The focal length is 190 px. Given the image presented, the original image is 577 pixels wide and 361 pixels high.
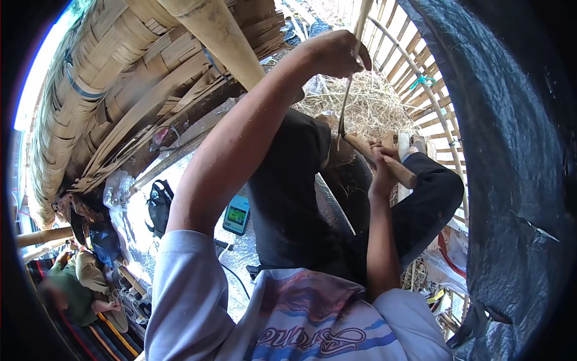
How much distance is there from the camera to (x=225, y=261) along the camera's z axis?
56.8cm

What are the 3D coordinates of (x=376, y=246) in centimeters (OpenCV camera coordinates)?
(17.8, 15.2, 36.0)

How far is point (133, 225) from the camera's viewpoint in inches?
23.17

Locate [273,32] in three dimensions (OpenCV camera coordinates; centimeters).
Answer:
(-6.2, -41.2, 40.3)

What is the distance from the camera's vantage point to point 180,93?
0.436m

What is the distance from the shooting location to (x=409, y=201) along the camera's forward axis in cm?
41.3

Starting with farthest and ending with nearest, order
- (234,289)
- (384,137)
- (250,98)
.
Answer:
(384,137)
(234,289)
(250,98)

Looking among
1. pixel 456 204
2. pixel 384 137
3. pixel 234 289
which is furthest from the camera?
pixel 384 137

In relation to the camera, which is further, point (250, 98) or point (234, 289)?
point (234, 289)

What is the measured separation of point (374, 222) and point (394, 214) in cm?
8.2

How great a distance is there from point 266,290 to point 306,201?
6.92 inches

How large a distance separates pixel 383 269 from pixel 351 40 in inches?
16.70

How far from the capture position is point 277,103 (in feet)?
0.583

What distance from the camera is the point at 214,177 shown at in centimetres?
17.6

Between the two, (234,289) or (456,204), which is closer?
(456,204)

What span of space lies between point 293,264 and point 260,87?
1.128 feet

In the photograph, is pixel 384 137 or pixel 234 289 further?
pixel 384 137

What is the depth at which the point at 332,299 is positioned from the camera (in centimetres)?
28.1

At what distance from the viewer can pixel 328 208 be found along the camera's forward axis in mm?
549

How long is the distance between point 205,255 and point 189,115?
2.050 feet

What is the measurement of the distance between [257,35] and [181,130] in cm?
44.9

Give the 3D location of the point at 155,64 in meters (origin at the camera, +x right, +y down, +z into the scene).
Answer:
(-0.401, -0.325, 0.336)

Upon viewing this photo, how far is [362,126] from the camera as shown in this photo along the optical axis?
3.355 feet
